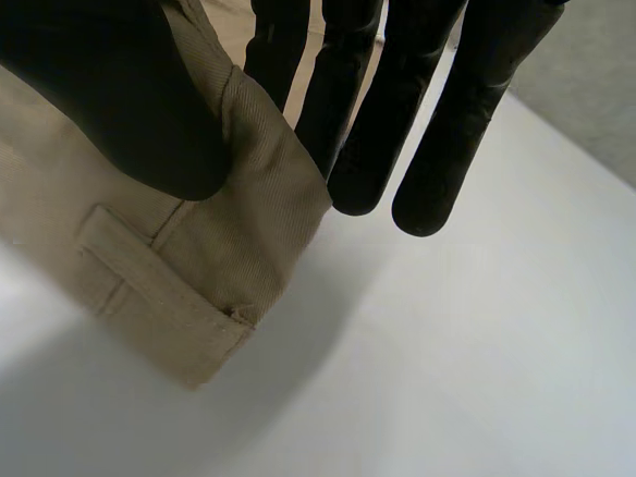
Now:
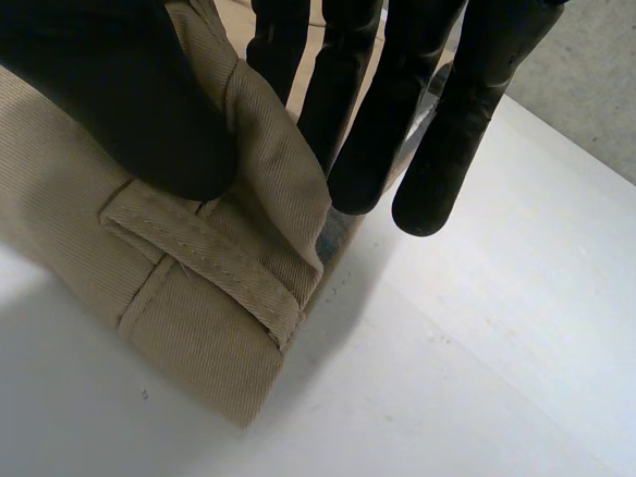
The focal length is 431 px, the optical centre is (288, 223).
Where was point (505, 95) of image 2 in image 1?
[506, 92]
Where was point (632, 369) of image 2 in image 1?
[555, 363]
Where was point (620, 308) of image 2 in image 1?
[563, 308]
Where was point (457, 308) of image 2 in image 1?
[385, 301]
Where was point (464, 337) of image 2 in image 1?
[385, 326]
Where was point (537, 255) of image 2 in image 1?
[487, 255]
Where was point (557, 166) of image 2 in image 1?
[541, 167]
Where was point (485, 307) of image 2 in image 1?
[414, 301]
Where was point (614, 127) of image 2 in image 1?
[613, 128]
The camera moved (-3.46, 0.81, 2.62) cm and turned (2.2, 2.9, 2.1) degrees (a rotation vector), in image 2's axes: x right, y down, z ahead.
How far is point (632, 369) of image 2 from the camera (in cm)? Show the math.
In image 1: (555, 363)
Lens distortion: small
Corrected for the turn = (555, 363) rotated by (-2.2, -2.9, -2.1) degrees = (534, 368)
Disparity in x = 534 - 632 = -98 px
Pixels from centre = 534 - 288 = 246 px
Depth = (focal length * move right - pixels from centre * move ahead) / disparity = (431 * (-3.46) - 246 * 2.62) / (-98) = (-1491.26 - 644.52) / (-98) = -2135.78 / (-98) = 21.8 cm
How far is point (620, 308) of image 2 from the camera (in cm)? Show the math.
In image 1: (563, 308)
Lens distortion: small
Corrected for the turn = (563, 308) rotated by (-2.2, -2.9, -2.1) degrees = (538, 313)
Disparity in x = 538 - 620 = -82 px
Pixels from centre = 538 - 288 = 250 px
Depth = (focal length * move right - pixels from centre * move ahead) / disparity = (431 * (-3.46) - 250 * 2.62) / (-82) = (-1491.26 - 655) / (-82) = -2146.26 / (-82) = 26.2 cm
